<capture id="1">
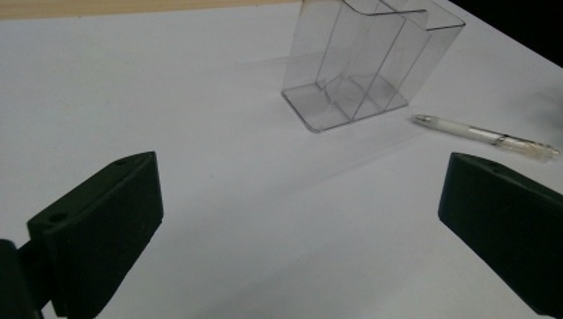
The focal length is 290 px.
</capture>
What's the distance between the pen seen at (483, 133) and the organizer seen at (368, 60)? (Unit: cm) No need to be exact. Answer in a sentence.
My estimate is 16 centimetres.
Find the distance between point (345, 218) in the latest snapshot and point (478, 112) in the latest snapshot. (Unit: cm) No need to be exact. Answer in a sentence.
My estimate is 23 centimetres.
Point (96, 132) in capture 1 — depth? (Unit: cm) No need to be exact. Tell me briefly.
20 centimetres.
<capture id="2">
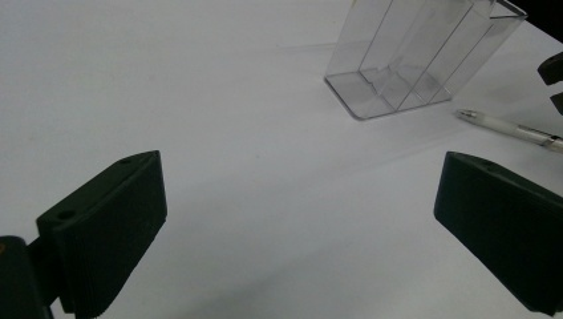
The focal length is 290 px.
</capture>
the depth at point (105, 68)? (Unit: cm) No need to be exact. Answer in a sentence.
The camera is 22 centimetres from point (105, 68).
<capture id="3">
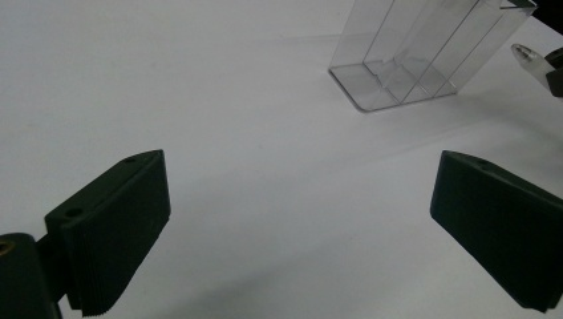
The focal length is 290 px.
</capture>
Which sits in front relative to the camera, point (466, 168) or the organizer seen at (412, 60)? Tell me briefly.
Point (466, 168), it seems.
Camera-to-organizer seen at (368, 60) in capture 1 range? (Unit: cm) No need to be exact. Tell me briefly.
20 centimetres, roughly.
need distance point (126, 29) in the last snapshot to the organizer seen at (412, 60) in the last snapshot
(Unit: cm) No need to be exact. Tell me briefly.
22 centimetres
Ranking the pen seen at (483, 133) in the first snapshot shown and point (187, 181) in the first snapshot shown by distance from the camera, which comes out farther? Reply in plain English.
The pen seen at (483, 133) in the first snapshot shown, by depth.
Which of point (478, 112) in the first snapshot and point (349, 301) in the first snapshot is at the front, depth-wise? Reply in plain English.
Point (349, 301) in the first snapshot, by the look of it.
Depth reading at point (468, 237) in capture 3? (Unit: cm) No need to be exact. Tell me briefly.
8 centimetres from the camera.
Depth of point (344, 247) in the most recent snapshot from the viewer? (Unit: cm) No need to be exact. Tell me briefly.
Maybe 16 centimetres.
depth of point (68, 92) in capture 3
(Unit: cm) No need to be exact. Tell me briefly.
Somewhere near 18 centimetres.
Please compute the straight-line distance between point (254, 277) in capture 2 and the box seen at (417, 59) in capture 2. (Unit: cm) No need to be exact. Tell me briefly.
Approximately 18 centimetres.
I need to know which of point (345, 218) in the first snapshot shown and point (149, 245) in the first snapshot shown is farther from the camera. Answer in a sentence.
Point (345, 218) in the first snapshot shown is further.
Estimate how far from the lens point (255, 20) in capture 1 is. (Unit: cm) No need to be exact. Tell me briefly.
Maybe 35 centimetres.
